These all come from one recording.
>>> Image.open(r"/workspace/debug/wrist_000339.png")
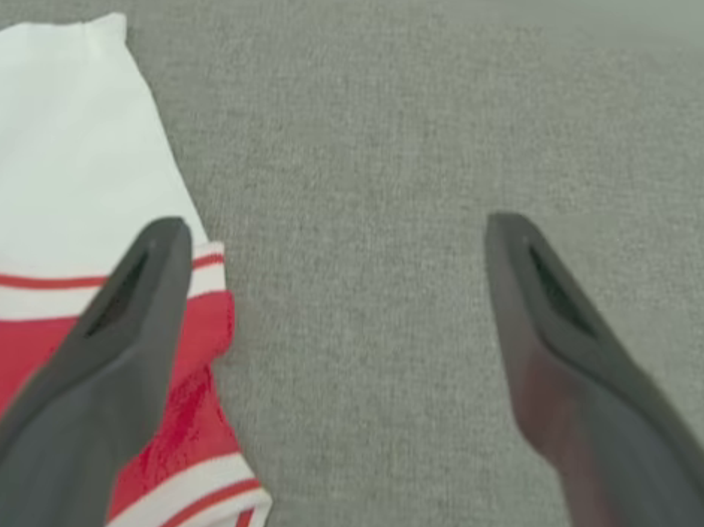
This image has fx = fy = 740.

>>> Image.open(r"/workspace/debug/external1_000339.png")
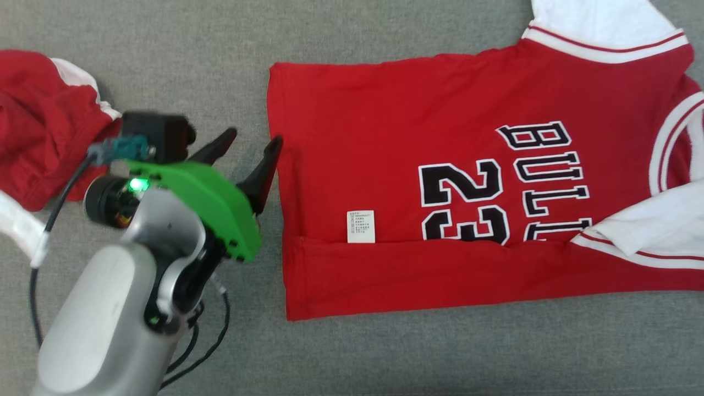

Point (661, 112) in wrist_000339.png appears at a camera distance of 35.2 centimeters.
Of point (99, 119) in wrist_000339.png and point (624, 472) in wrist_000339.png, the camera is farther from point (99, 119) in wrist_000339.png.
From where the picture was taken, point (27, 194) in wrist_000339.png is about 24.6 centimeters away.
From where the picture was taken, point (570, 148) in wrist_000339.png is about 32.3 centimeters away.
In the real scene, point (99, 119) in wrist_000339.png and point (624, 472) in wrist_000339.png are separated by 23.6 centimeters, point to point.
